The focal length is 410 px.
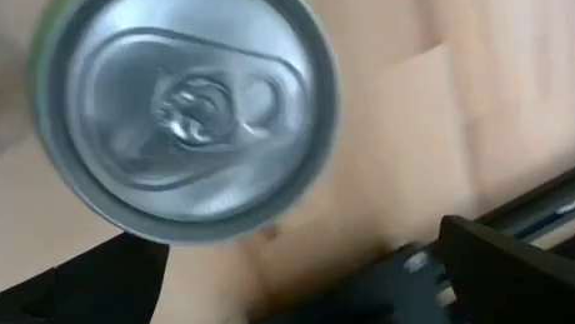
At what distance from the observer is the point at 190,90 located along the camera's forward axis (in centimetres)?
8.6

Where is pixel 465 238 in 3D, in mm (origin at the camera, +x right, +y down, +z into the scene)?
(41, 18, 96)

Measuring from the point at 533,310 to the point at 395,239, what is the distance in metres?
0.174

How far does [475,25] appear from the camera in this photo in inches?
8.82

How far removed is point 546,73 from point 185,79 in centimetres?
24.1

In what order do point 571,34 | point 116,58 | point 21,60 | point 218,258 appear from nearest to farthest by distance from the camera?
point 116,58
point 21,60
point 218,258
point 571,34

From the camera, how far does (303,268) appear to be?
234 mm

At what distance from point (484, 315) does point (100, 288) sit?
8.0 cm

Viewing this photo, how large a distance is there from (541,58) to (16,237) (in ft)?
0.981

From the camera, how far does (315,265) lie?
0.236m

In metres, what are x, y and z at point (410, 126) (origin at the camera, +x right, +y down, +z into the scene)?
(0.068, -0.020, 0.229)

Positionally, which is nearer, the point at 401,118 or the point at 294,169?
the point at 294,169

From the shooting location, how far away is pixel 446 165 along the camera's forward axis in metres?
0.243

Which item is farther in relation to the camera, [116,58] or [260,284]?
[260,284]

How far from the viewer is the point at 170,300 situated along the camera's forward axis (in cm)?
21.6

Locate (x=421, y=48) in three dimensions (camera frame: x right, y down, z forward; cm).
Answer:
(7.1, -6.1, 21.8)

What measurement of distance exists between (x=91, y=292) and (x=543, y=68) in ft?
0.877

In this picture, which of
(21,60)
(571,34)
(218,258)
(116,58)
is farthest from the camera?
(571,34)

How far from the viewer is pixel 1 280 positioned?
7.43 inches

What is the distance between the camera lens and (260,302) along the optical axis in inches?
9.12

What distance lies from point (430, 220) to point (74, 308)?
0.224 m

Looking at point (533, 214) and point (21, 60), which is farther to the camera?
point (533, 214)

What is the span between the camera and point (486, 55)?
0.231 meters
